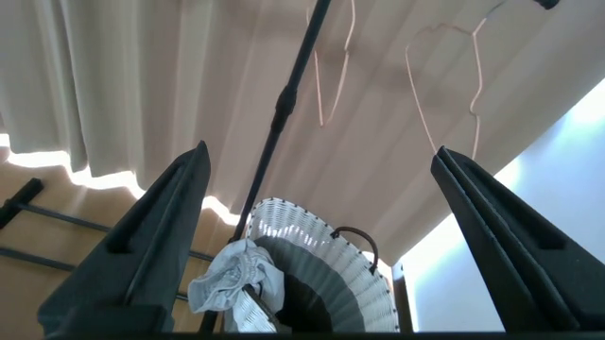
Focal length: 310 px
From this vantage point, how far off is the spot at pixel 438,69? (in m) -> I'd estimate 0.845 m.
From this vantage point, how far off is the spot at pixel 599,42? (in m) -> I'd estimate 0.689 m.
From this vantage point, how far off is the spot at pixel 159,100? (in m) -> I'd estimate 0.910 m.
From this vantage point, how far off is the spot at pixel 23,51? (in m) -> I'd estimate 0.805 m.
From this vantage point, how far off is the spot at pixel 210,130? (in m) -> I'd estimate 0.999 m.
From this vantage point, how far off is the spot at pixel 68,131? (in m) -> I'd estimate 1.012 m.
